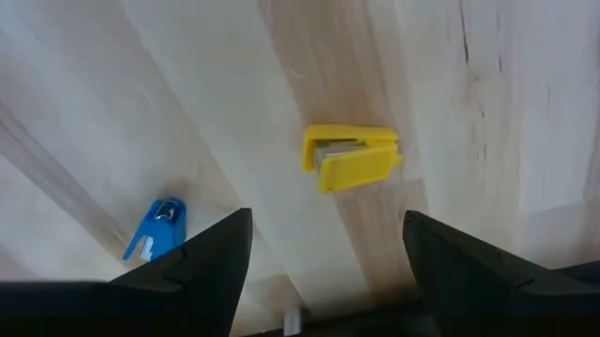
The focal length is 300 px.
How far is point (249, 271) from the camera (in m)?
0.17
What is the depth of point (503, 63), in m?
0.11
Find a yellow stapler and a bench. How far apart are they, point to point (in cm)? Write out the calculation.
Yellow stapler: at (351, 158), depth ~ 11.4 cm
Bench: at (112, 111), depth ~ 12.1 cm
Gap in the image plane ~ 9.6 cm
Depth gap = 12.1 - 11.4 = 0.7 cm
Straight-line distance = sqrt(gap in the image plane**2 + depth gap**2) = sqrt(9.6**2 + 0.7**2) = 9.6 cm
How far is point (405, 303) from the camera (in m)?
0.20
